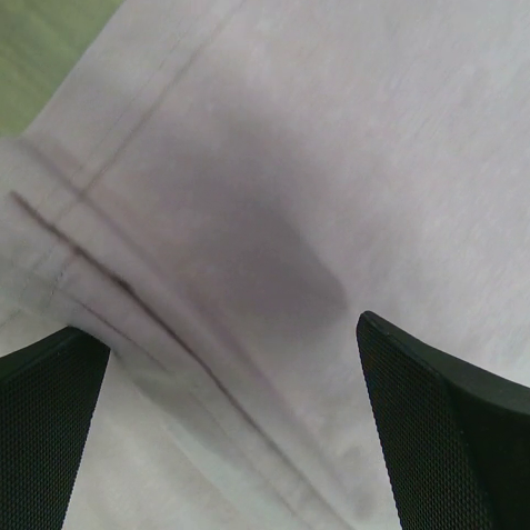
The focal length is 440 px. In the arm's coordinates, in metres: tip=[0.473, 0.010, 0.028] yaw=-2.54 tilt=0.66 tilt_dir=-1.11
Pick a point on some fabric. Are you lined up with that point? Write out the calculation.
Fabric: at (252, 171)
Spot straight below the gripper: (229, 314)
Error right in the image ≈ 0.009 m
Error up in the image ≈ 0.051 m
Image right, in the arm's axes = (cos(yaw), sin(yaw)) = (cos(-2.54), sin(-2.54)) = (-0.824, -0.566)
Image up, in the arm's axes = (-sin(yaw), cos(yaw)) = (0.566, -0.824)
Move = error right × image right + error up × image up = 0.009 × (-0.824, -0.566) + 0.051 × (0.566, -0.824) = (0.021, -0.047) m
Goal = tip + move = (0.473, 0.010) + (0.021, -0.047) = (0.494, -0.037) m
Distance to move = √(0.021² + (-0.047)²) = 0.051 m
Lined up (within 0.02 m)? 0.051 ≥ 0.02, so no
